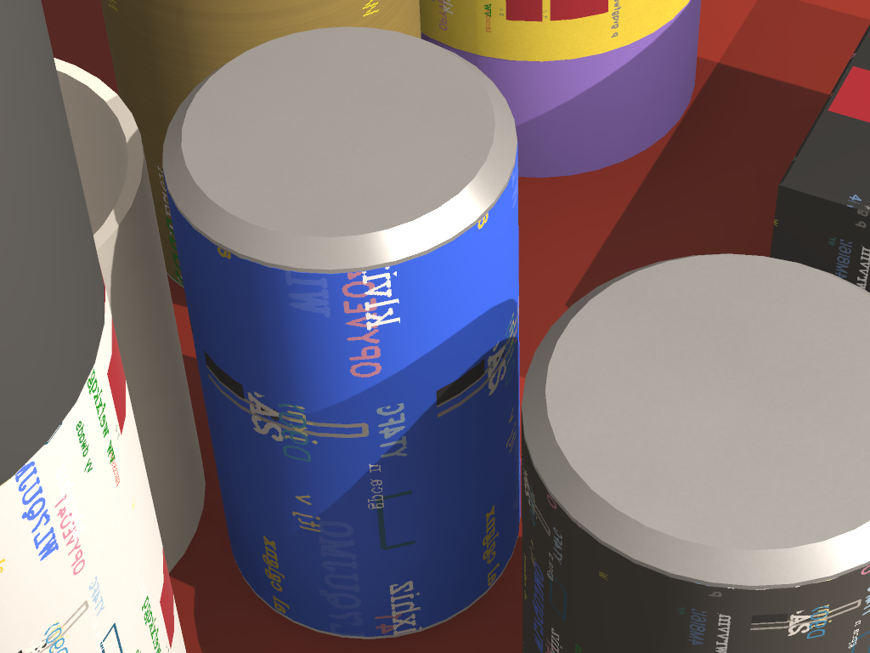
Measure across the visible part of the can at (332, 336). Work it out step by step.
Actual size ≈ 6.4 cm
Edges: (197, 361), (518, 303)
Size in pixels = sqrt((518 - 197)^2 + (361 - 303)^2) = 326 px
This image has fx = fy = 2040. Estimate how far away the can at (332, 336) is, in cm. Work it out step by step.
Depth = focal length * actual size / size in pixels = 2040 * 6.4 / 326 = 40.0 cm
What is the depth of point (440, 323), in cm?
37.6
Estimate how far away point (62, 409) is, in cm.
28.6
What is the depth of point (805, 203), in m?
0.426
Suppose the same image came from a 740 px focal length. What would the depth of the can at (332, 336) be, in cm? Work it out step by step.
Depth = focal length * actual size / size in pixels = 740 * 6.4 / 326 = 14.5 cm
